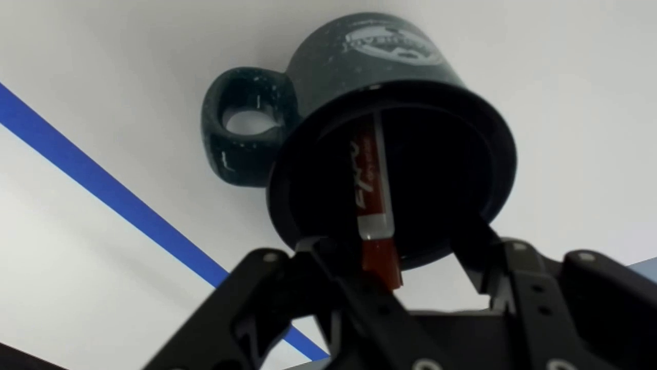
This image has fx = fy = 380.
Give me a length estimate for the red-brown label.
[A] 4 centimetres
[B] 8 centimetres
Answer:
[A] 4 centimetres
Wider than 3 centimetres? I mean the red-brown label.
[A] Yes
[B] No
Answer:
[B] No
